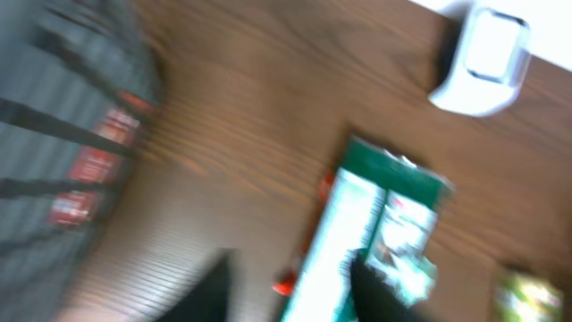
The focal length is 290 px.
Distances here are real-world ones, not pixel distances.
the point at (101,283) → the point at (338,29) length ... 44.7 cm
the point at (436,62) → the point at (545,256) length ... 34.7 cm
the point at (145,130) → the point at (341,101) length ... 25.9 cm
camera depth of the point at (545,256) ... 44.8 cm
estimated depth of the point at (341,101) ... 40.9 cm
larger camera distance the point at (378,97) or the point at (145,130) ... the point at (378,97)
